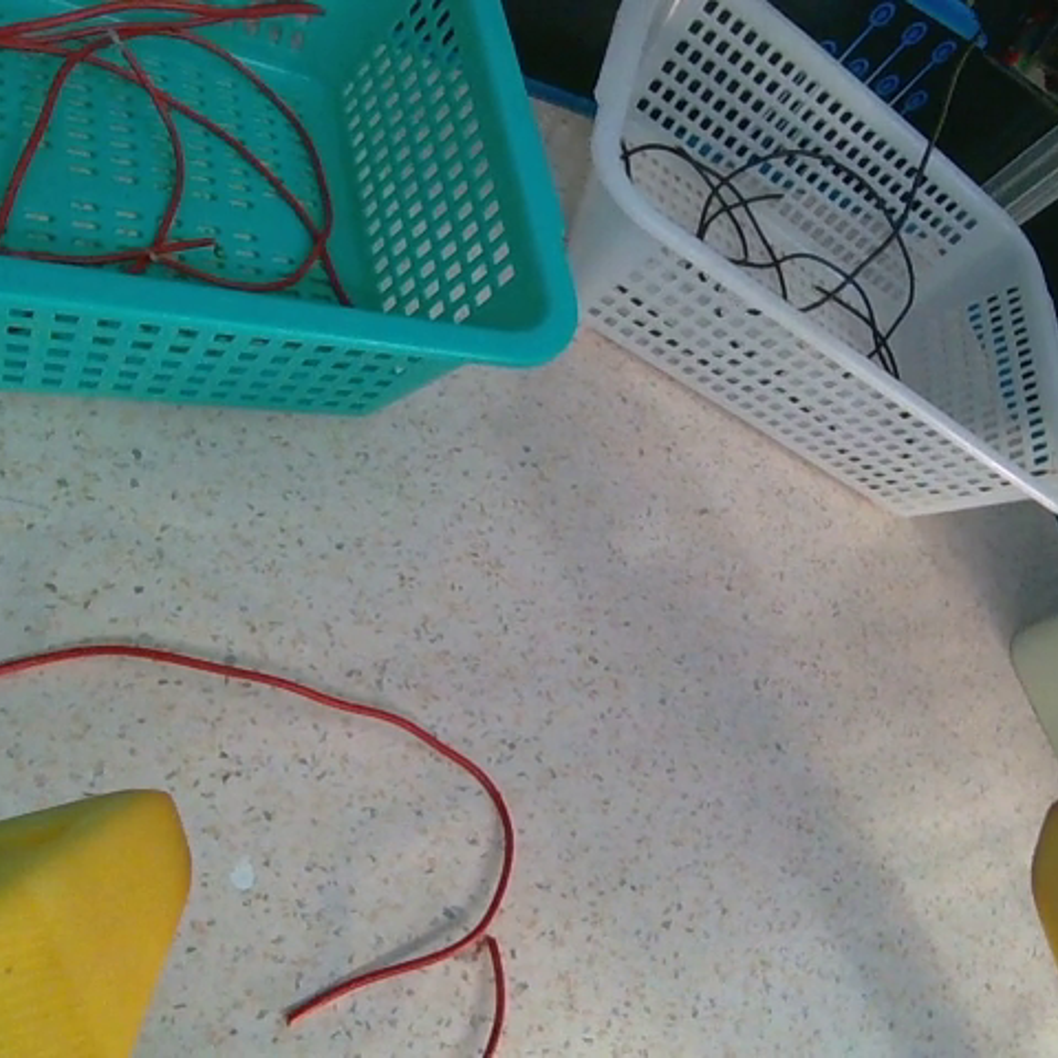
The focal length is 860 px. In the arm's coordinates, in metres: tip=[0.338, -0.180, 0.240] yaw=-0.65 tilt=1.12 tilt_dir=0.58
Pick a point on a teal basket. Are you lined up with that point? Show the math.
Teal basket: pixel (406, 93)
Where the gripper would land if it went straight down: (181, 958)
Gap right in the image ≈ -0.002 m
Gap up in the image ≈ 0.344 m
Image right, in the arm's axes = (cos(yaw), sin(yaw)) = (cos(-0.65), sin(-0.65)) = (0.796, -0.605)
Image up, in the arm's axes = (-sin(yaw), cos(yaw)) = (0.605, 0.796)
Move = gap right × image right + gap up × image up = -0.002 × (0.796, -0.605) + 0.344 × (0.605, 0.796) = (0.207, 0.275) m
Target = tip + move = (0.338, -0.180) + (0.207, 0.275) = (0.545, 0.095) m
Length of the move = √(0.207² + 0.275²) = 0.344 m
Lined up (within 0.02 m)? 0.344 ≥ 0.02, so no
